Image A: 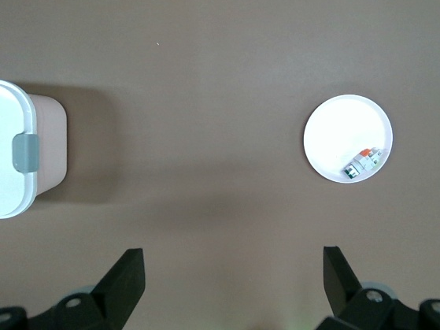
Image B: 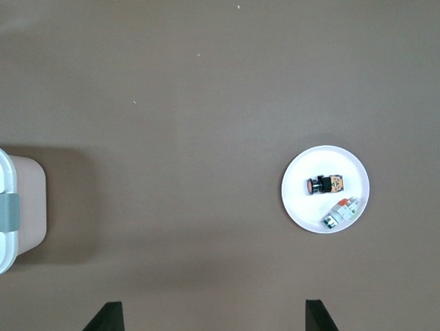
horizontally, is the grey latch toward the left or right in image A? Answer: Left.
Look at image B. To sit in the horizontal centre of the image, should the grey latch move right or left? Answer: Right.
